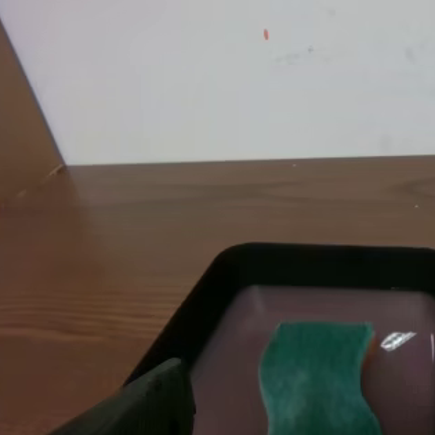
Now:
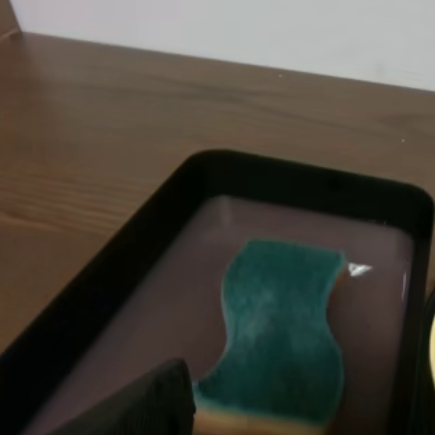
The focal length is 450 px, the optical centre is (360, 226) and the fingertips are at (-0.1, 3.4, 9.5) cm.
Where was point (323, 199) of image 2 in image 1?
[346, 275]
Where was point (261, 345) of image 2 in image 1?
[301, 426]
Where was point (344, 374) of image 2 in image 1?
out of view
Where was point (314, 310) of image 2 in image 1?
[347, 383]
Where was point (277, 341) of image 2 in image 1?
[315, 419]
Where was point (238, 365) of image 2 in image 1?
out of view
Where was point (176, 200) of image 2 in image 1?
[210, 297]
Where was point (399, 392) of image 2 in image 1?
out of view
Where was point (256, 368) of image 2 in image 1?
out of view
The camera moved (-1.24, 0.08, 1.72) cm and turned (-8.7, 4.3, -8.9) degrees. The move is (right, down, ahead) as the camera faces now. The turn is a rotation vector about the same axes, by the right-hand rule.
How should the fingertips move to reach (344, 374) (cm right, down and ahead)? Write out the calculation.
Same point in image 1: out of view, so can't triangulate
Depth ≈ 25.0 cm
Right of the camera = (x − centre x) × depth / focal length = (344 − 360) × 25.0 / 450 = -0.9 cm
Down from the camera = (y − centre y) × depth / focal length = (374 − 226) × 25.0 / 450 = 8.2 cm
Offset = (right, down, depth) − fingertips = (-0.9, 8.2, 25.0) − (-0.1, 3.4, 9.5) = (-0.8, 4.8, 15.5) cm
Is that point where the fingertips would close? no
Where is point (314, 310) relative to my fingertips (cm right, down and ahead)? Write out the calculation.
Same point in image 1: (347, 383)
Lens distortion: small
With the camera's turn undone = (347, 383) rotated by (8.7, -4.3, 8.9) degrees = (296, 304)
Parallax in x = 296 − 314 = -18 px
Pixels from centre = 296 − 360 = -64 px
Depth = (focal length × move right − pixels from centre × move ahead) / parallax = (450 × (-1.24) − (-64) × 1.72) / (-18) = (-558 − (-110.08)) / (-18) = -447.92 / (-18) = 24.9 cm
Right of the camera = (x − centre x) × depth / focal length = (314 − 360) × 24.9 / 450 = -2.5 cm
Down from the camera = (y − centre y) × depth / focal length = (310 − 226) × 24.9 / 450 = 4.6 cm
Offset = (right, down, depth) − fingertips = (-2.5, 4.6, 24.9) − (-0.1, 3.4, 9.5) = (-2.4, 1.2, 15.4) cm
Is that point where the fingertips would close? no
